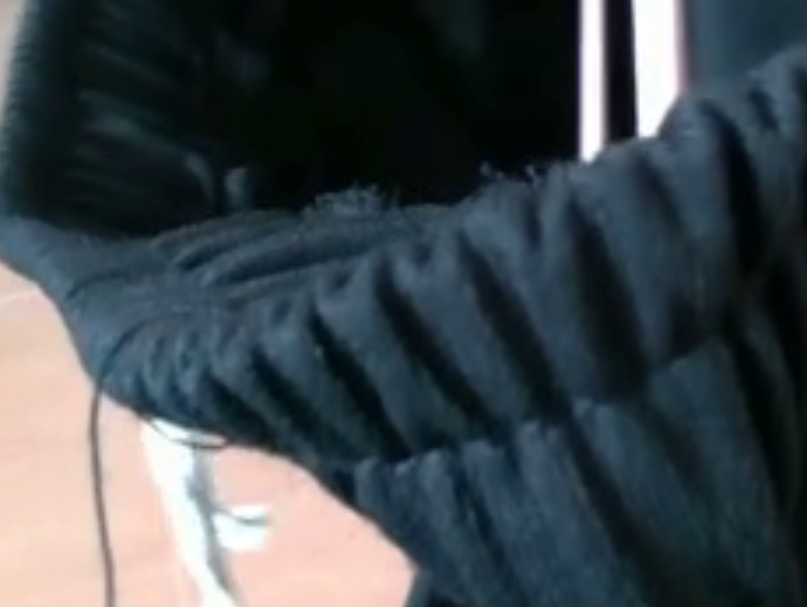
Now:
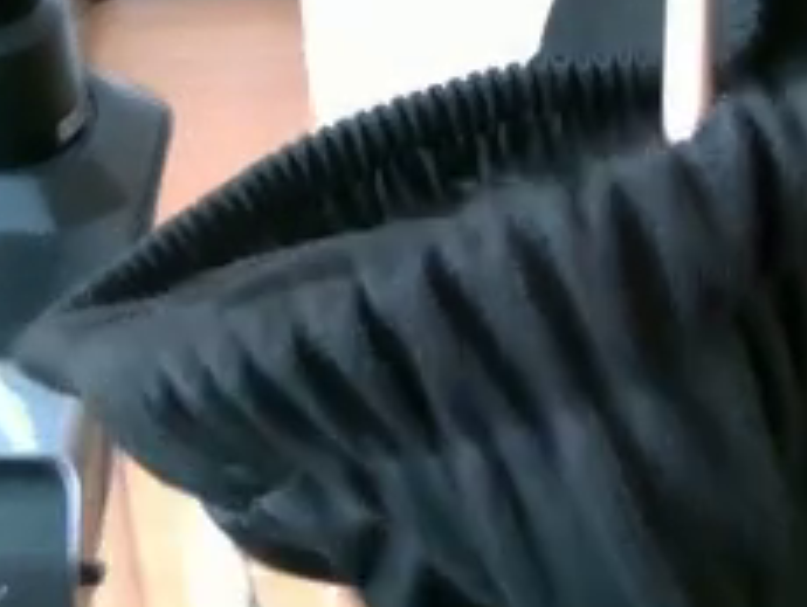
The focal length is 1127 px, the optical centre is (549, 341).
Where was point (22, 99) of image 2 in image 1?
out of view
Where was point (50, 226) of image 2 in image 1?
out of view
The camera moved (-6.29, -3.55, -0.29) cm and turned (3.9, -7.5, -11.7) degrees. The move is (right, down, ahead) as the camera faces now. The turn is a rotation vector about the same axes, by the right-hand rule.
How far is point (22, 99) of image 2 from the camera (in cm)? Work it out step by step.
Match in image 1: out of view, so can't triangulate
Depth ≈ 52.7 cm
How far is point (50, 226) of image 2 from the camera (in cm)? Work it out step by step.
Match in image 1: out of view, so can't triangulate
Depth ≈ 53.0 cm
